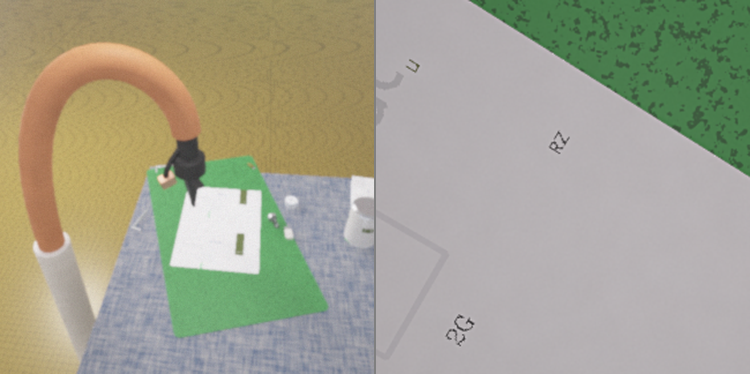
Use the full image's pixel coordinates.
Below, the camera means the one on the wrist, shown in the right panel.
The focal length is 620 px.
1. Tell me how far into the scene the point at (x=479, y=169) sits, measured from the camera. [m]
0.159
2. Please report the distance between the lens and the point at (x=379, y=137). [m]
0.160
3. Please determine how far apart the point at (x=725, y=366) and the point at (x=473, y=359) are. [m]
0.069
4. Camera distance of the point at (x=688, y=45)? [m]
0.146
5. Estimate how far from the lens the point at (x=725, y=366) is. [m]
0.164
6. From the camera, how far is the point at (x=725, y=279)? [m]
0.158
